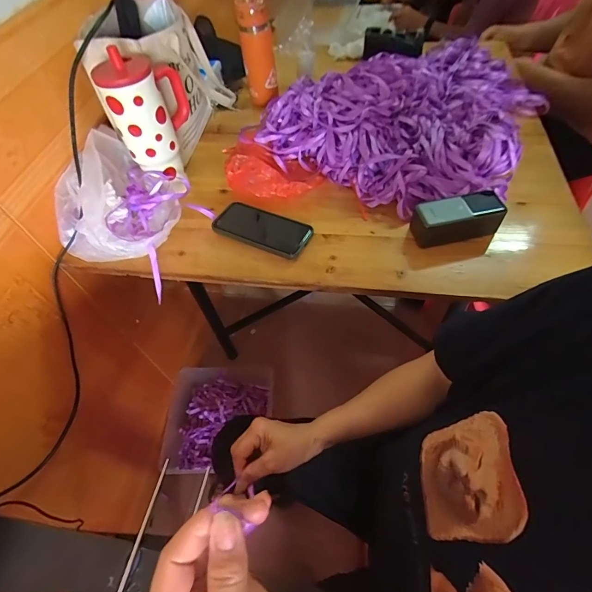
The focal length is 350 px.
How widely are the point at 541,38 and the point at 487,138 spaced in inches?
27.34

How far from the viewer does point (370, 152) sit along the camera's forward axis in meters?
0.606

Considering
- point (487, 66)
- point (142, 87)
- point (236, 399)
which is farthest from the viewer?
point (236, 399)

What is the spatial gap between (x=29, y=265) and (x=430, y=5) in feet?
6.752

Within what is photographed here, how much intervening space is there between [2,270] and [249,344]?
2.859 ft

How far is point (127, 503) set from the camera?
2.867 ft

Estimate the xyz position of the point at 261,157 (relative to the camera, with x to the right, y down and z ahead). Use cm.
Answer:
(-6.7, -27.4, 69.8)

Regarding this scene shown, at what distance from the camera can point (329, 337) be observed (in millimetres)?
1277

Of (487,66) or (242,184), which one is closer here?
(242,184)

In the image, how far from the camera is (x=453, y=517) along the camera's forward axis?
0.911 ft

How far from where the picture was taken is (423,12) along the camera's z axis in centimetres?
164.9

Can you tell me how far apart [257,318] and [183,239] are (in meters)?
0.699

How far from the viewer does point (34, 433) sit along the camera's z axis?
2.045 ft

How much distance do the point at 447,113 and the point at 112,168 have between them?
637 millimetres

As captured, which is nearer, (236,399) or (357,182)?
(357,182)

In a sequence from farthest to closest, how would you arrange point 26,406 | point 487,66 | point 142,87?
point 487,66 > point 26,406 > point 142,87

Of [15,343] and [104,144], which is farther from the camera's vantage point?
[104,144]

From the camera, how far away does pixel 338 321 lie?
125.3 centimetres

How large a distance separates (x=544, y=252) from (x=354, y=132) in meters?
0.361

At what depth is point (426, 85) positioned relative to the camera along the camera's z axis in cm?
69.2

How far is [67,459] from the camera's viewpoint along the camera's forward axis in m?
0.700

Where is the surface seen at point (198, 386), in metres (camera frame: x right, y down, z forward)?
(-0.325, 0.303, 1.184)

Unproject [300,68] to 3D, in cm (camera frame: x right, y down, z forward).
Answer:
(1.2, -56.1, 87.2)
